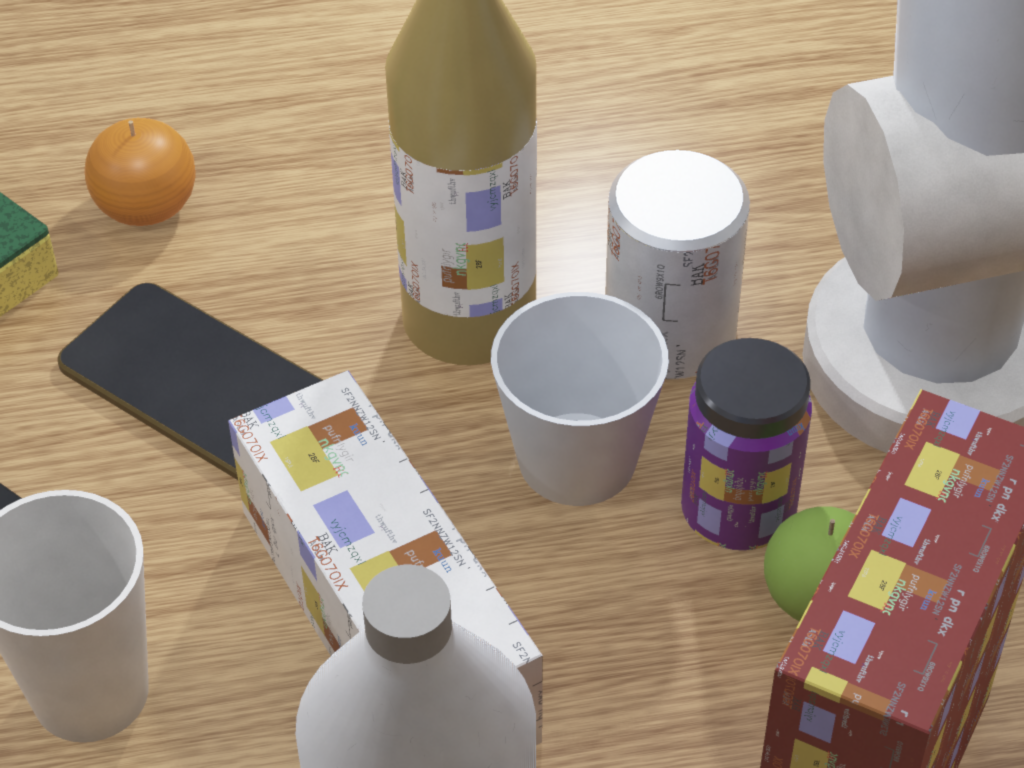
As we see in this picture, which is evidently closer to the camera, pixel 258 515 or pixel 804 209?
pixel 258 515

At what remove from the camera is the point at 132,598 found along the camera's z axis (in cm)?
100.3

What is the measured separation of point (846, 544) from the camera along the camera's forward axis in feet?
2.938

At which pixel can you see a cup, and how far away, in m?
(578, 381), 1.184 m

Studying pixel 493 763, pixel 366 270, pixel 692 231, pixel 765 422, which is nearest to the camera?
pixel 493 763

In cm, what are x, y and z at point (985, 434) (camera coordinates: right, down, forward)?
(19.9, 2.1, 93.2)

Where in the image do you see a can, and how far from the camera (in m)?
[679, 250], 1.136 m

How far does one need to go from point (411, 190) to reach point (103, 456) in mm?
223

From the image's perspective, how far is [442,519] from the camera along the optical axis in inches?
41.78

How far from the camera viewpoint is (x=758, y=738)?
1071mm

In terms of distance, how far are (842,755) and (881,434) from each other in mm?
323

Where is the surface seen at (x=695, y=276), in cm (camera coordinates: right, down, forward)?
(9.6, -5.6, 115.2)

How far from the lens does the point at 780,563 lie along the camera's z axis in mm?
1085

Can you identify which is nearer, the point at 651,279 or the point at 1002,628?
the point at 1002,628

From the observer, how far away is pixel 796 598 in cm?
108.2

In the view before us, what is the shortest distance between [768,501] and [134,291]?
0.389m

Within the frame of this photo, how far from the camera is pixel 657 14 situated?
4.650 ft

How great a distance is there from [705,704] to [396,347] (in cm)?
28.3

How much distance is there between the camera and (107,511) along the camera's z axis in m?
1.030
